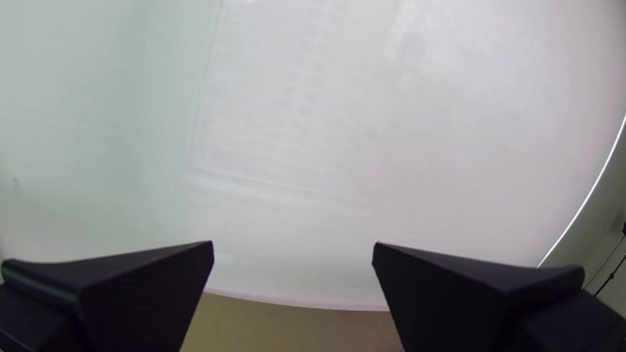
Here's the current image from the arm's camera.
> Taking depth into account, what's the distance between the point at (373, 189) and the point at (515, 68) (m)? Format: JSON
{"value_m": 0.365}
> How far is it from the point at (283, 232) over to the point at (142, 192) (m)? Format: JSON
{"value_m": 0.263}
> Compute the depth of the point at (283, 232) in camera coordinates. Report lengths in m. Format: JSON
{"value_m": 0.508}
